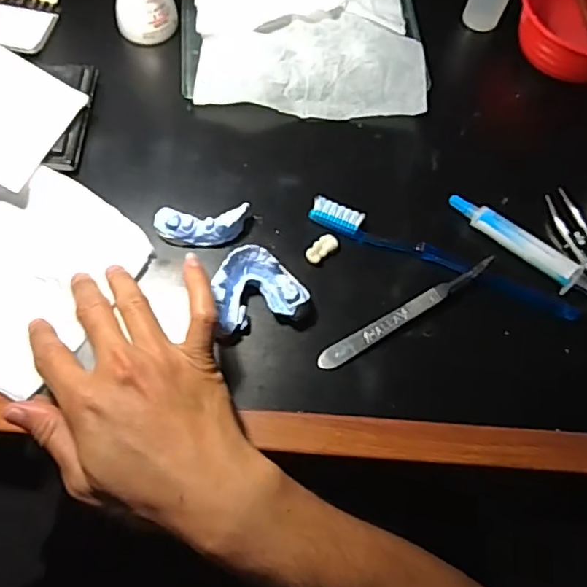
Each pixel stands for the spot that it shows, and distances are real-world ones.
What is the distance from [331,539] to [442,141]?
0.305 m

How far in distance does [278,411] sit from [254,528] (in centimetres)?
8.5

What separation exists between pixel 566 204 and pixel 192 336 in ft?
0.938

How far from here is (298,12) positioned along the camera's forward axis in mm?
452

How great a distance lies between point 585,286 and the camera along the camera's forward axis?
382 mm

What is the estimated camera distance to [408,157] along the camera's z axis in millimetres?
428

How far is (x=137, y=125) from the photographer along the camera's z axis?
0.432 m

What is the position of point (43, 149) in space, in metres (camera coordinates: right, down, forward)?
(-0.179, -0.103, 0.381)

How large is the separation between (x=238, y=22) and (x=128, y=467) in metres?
0.351

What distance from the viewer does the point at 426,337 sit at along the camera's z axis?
1.231ft

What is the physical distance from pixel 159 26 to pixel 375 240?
25.5 cm

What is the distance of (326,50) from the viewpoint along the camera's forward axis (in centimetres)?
44.4

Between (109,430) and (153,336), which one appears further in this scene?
(153,336)

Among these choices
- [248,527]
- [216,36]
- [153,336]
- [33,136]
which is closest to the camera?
[248,527]

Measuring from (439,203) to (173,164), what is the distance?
0.661 ft

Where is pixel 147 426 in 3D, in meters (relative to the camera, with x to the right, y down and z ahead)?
(-0.075, 0.069, 0.278)

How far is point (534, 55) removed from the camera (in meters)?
0.459

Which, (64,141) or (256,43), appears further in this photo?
(256,43)

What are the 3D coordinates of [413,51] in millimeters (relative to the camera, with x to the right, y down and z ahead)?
(93, -190, 438)

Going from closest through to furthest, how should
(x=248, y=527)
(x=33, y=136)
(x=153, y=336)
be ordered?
(x=248, y=527) < (x=153, y=336) < (x=33, y=136)

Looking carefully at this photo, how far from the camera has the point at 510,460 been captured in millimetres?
340

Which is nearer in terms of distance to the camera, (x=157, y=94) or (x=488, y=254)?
(x=488, y=254)

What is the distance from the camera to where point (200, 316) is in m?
0.310
